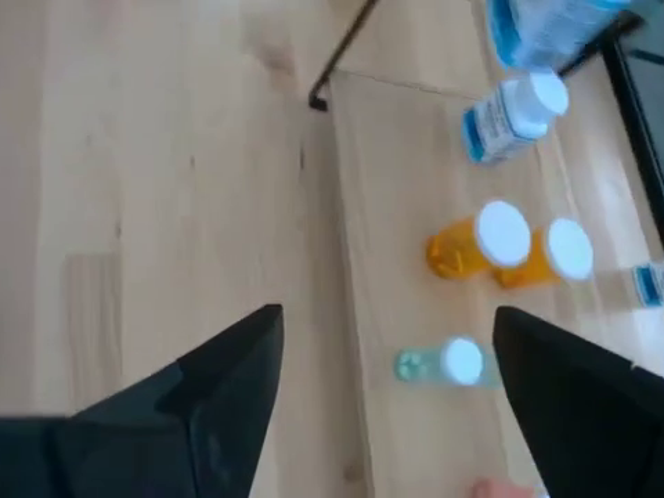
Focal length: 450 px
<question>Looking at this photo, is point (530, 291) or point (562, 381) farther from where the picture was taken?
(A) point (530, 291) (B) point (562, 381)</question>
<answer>(A) point (530, 291)</answer>
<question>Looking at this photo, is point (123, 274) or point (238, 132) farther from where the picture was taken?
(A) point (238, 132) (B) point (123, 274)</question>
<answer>(A) point (238, 132)</answer>
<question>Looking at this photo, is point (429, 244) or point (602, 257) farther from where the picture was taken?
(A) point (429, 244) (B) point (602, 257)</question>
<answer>(B) point (602, 257)</answer>
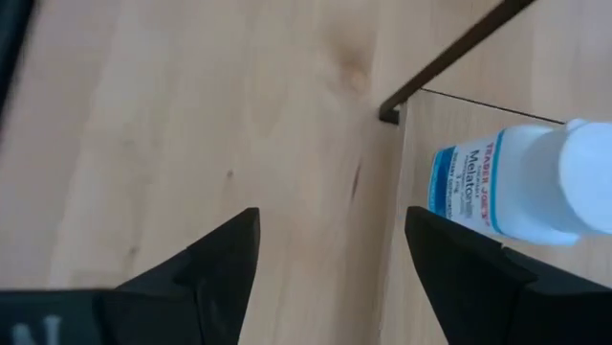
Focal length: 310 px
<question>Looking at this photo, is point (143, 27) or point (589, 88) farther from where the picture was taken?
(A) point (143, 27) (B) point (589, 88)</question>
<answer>(B) point (589, 88)</answer>
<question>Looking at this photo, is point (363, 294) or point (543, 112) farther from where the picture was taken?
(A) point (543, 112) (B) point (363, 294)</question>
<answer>(A) point (543, 112)</answer>
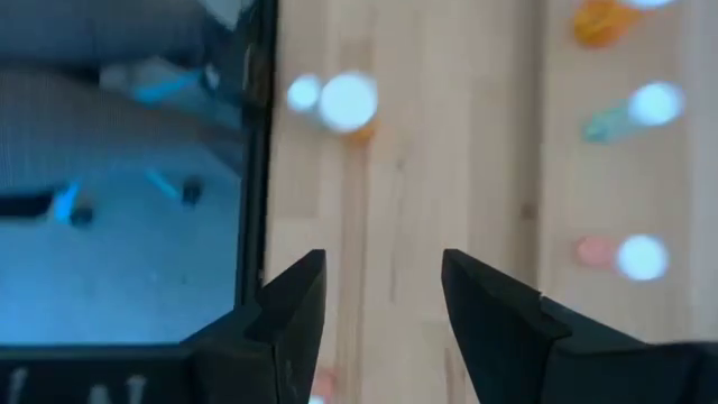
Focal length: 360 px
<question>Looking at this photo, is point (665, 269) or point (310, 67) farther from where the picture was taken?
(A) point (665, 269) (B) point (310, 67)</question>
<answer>(B) point (310, 67)</answer>
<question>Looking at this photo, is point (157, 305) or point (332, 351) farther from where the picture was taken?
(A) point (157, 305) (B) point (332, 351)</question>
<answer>(A) point (157, 305)</answer>
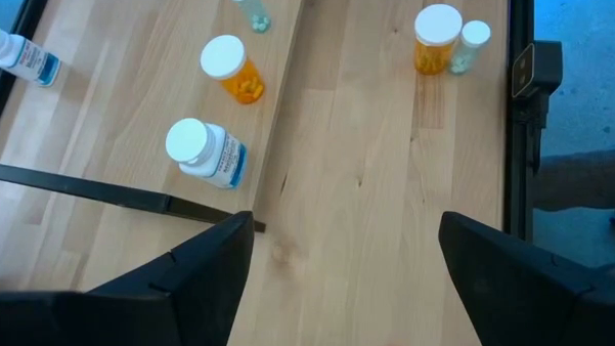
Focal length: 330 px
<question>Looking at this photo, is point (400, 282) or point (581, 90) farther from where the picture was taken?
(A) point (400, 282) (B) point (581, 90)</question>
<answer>(B) point (581, 90)</answer>
